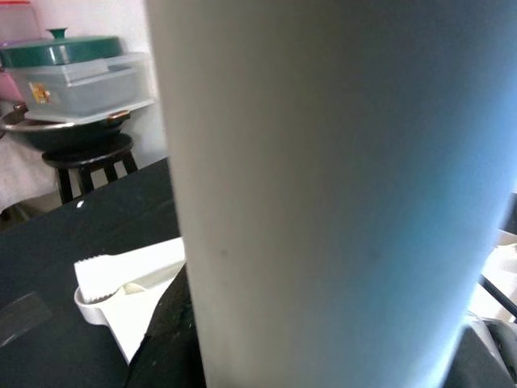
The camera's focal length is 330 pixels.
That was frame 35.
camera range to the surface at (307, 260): 0.05 m
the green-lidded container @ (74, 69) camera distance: 0.78 m
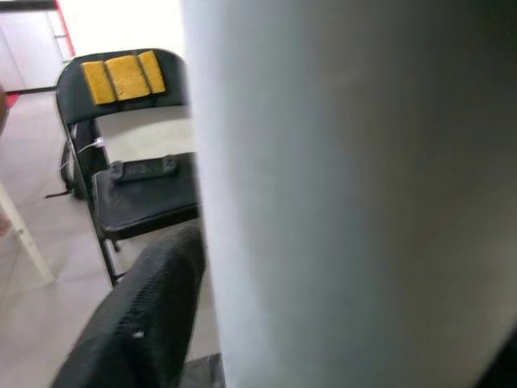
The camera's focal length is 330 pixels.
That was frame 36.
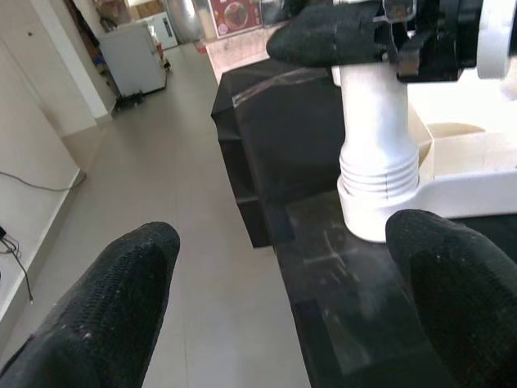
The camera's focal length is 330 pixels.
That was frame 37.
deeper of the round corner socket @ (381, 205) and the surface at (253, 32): the surface at (253, 32)
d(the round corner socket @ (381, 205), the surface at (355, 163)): 0.03 m
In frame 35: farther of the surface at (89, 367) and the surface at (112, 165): the surface at (112, 165)
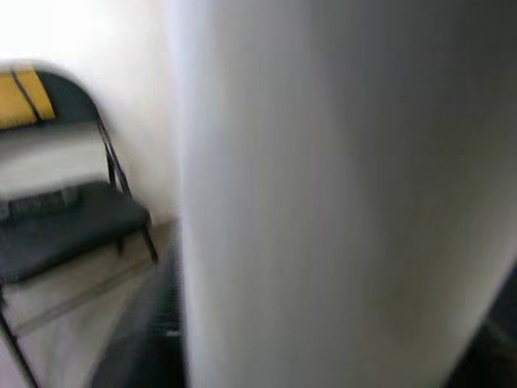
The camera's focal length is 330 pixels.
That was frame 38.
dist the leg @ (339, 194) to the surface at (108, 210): 0.92 m
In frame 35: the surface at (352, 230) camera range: 0.05 m
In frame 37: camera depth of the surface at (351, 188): 0.23 m
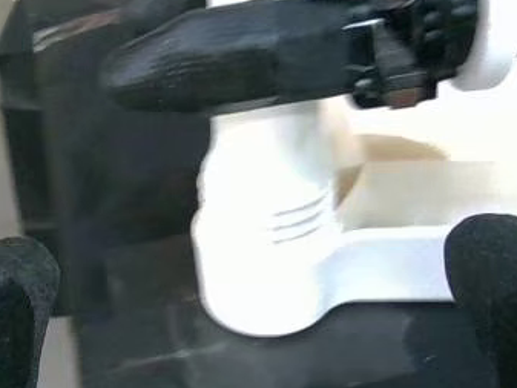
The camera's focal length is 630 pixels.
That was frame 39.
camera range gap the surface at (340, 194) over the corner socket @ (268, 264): 0.04 m
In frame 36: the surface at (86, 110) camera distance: 0.88 m
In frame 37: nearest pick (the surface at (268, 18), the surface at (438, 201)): the surface at (438, 201)
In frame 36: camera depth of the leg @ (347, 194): 0.06 m
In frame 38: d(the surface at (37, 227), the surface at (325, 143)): 0.95 m
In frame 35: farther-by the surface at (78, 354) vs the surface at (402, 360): 0.29 m
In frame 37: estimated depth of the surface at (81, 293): 0.07 m
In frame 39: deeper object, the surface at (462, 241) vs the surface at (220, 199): the surface at (220, 199)
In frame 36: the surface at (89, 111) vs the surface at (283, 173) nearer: the surface at (283, 173)
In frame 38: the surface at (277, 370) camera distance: 0.06 m
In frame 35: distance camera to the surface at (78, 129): 0.80 m
